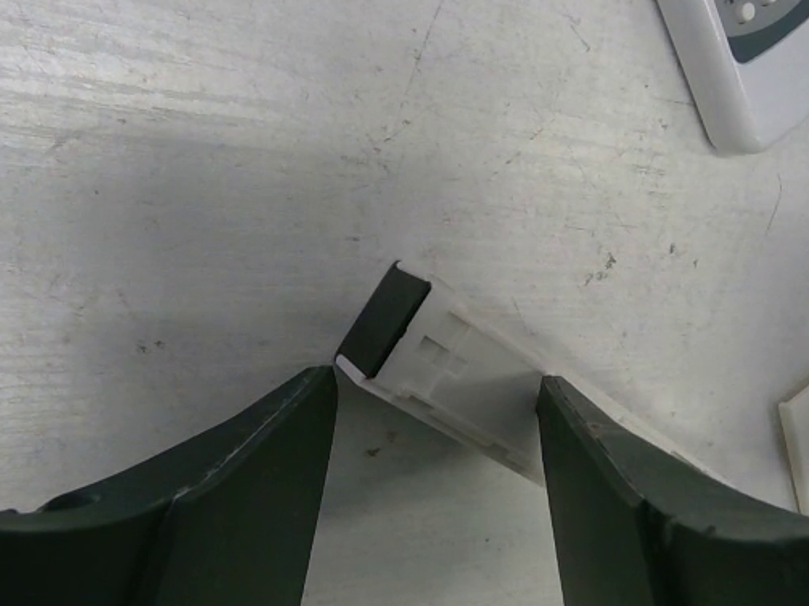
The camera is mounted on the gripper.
If the camera turned toward the white remote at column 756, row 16 and badly overshot, from which edge of the view would the white remote leave, right or left? Left.
Scanning sideways across the image, starting from which edge, left or right, would the white remote turn up sooner? Right.
